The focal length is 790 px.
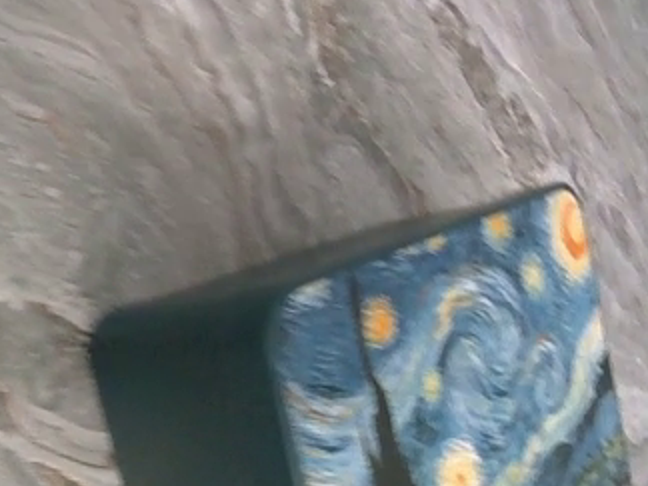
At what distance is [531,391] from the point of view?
0.253 meters

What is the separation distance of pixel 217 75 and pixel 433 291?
4.35 inches

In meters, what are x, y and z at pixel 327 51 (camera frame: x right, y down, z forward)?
(0.000, -0.075, 0.319)

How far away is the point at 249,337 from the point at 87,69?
108 mm

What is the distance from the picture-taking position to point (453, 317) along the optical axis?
22.3 centimetres

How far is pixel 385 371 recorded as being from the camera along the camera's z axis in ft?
0.647

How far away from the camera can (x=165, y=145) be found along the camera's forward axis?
249mm

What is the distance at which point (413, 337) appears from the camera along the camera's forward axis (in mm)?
208

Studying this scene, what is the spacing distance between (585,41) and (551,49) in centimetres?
5.1

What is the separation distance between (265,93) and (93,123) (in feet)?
0.255

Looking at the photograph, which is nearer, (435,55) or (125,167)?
(125,167)

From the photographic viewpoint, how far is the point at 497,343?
0.240 metres

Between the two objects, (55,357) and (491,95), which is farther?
(491,95)

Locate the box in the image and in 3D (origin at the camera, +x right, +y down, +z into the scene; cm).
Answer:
(443, 463), at (3.2, 5.9, 21.1)

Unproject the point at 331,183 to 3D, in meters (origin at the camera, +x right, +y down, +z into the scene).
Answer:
(0.002, -0.023, 0.311)

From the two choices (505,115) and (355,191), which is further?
(505,115)

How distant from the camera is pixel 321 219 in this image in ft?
0.995

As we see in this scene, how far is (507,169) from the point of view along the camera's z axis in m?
0.421
